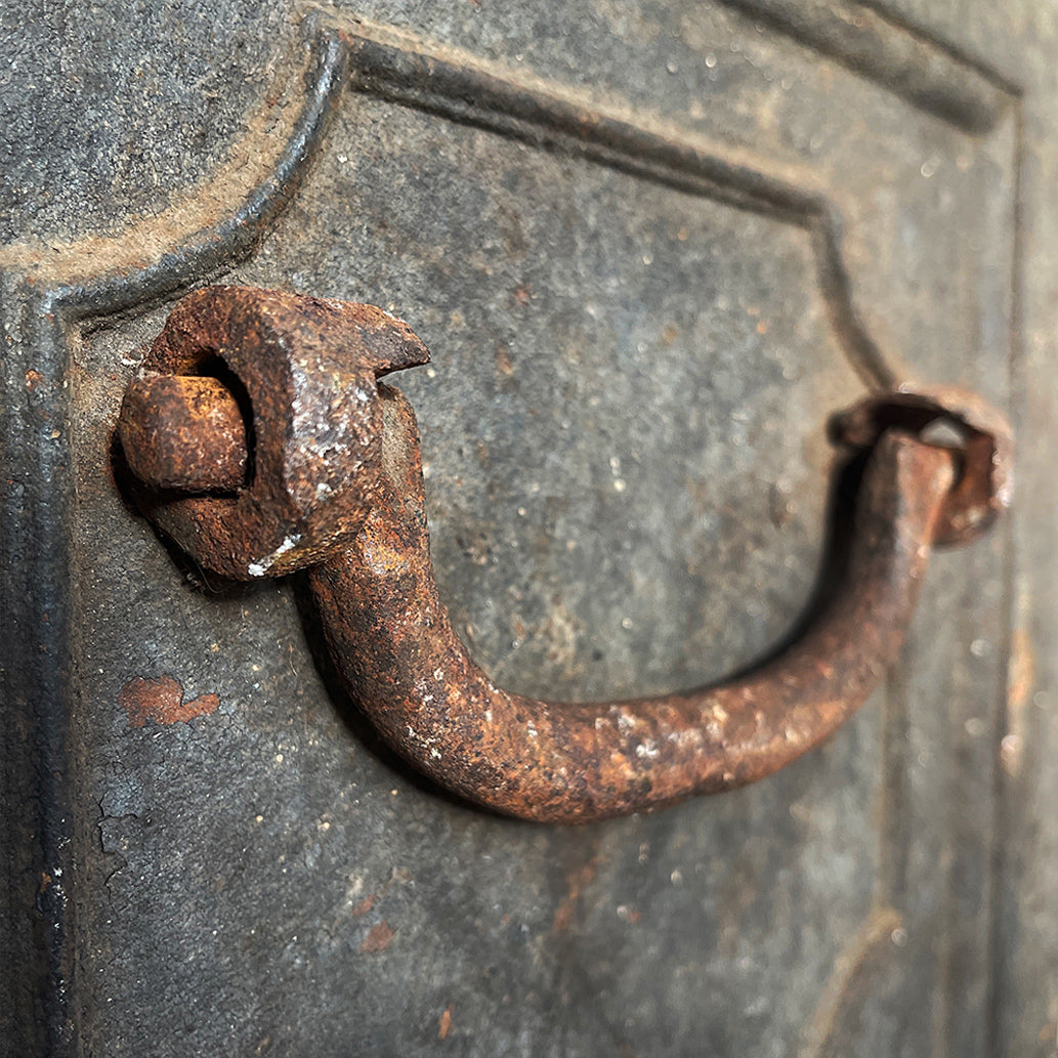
Prompt: What is the depth value of the metal loop fitting? Reply in plain English.
Response: The metal loop fitting is at a depth of 14.7cm.

